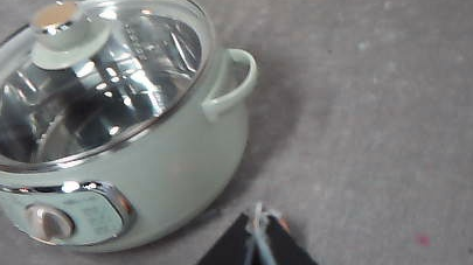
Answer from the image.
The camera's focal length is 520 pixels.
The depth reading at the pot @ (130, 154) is 39 cm.
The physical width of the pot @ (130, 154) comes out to 23 cm.
